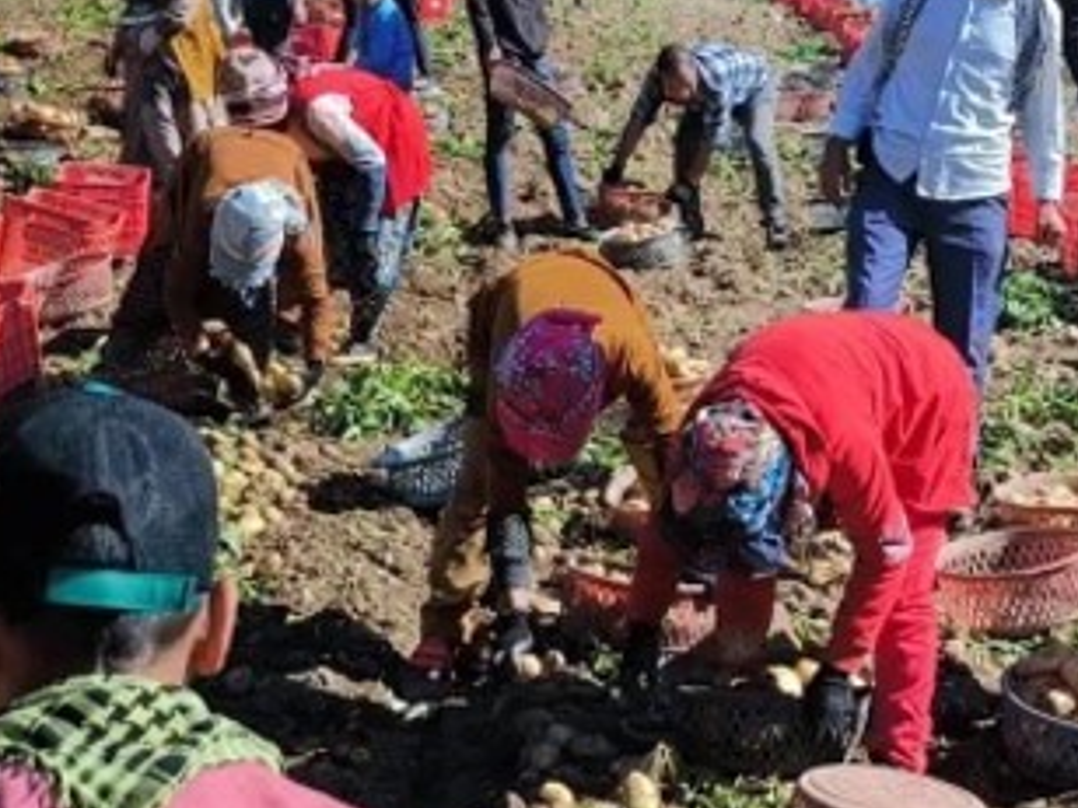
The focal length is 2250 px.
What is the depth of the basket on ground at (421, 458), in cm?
651.0
